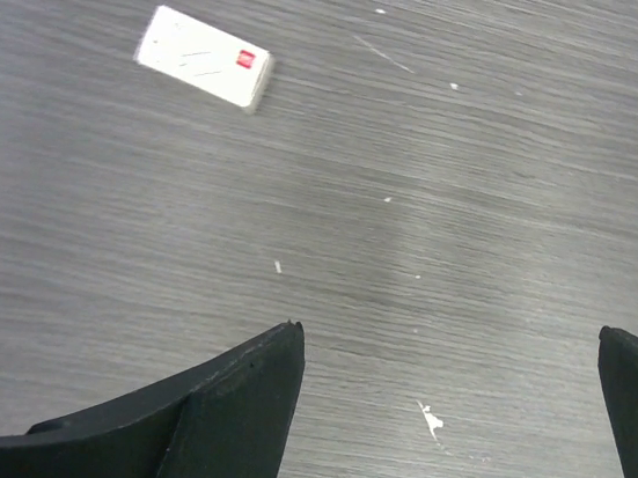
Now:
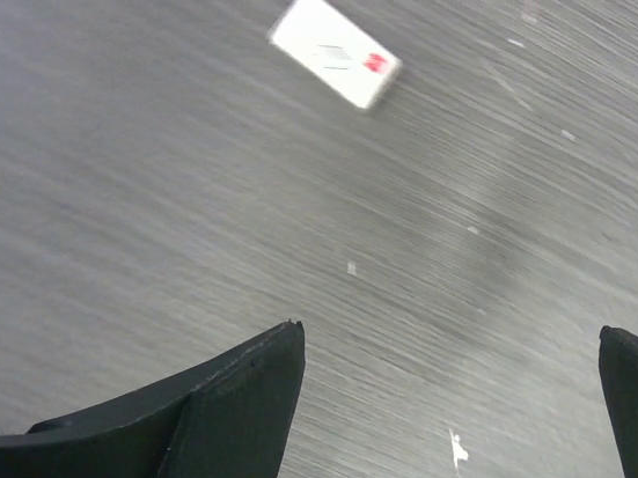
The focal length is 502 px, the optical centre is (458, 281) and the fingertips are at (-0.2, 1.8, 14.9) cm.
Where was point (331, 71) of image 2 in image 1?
[204, 77]
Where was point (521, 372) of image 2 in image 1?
[475, 326]
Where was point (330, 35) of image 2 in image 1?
[194, 43]
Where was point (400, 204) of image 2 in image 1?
[309, 192]
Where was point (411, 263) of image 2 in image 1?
[336, 247]
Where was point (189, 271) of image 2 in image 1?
[116, 311]
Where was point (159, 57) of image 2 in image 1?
[27, 107]
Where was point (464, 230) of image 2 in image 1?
[380, 202]
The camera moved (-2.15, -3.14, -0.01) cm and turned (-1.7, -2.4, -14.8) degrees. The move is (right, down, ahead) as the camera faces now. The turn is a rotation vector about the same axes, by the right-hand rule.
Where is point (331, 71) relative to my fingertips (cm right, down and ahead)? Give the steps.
Match in image 1: (204, 77)
Lens distortion: small
Without the rotation = (204, 77) rotated by (1.7, 2.4, 14.8) degrees = (288, 8)
Shift in y = 8 - 71 = -63 px
Pixels from centre = 8 - 281 = -273 px
Depth = (focal length * move down - pixels from centre * move ahead) / shift = (502 * (-3.14) - (-273) * (-0.01)) / (-63) = (-1576.28 - 2.73) / (-63) = -1579.01 / (-63) = 25.1 cm
Right of the camera = (x - centre x) * depth / focal length = (331 - 458) * 25.1 / 502 = -6.4 cm
Down from the camera = (y - centre y) * depth / focal length = (71 - 281) * 25.1 / 502 = -10.5 cm
Offset = (right, down, depth) - fingertips = (-6.4, -10.5, 25.1) - (-0.2, 1.8, 14.9) = (-6.2, -12.3, 10.2) cm
Between the fingers? no
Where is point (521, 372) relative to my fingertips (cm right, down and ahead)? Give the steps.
Match in image 1: (475, 326)
Lens distortion: small
Without the rotation = (475, 326) rotated by (1.7, 2.4, 14.8) degrees = (486, 317)
Shift in y = 317 - 372 = -55 px
Pixels from centre = 317 - 281 = 36 px
Depth = (focal length * move down - pixels from centre * move ahead) / shift = (502 * (-3.14) - 36 * (-0.01)) / (-55) = (-1576.28 - (-0.36)) / (-55) = -1575.92 / (-55) = 28.7 cm
Right of the camera = (x - centre x) * depth / focal length = (521 - 458) * 28.7 / 502 = 3.6 cm
Down from the camera = (y - centre y) * depth / focal length = (372 - 281) * 28.7 / 502 = 5.2 cm
Offset = (right, down, depth) - fingertips = (3.6, 5.2, 28.7) - (-0.2, 1.8, 14.9) = (3.8, 3.4, 13.8) cm
Between the fingers? no
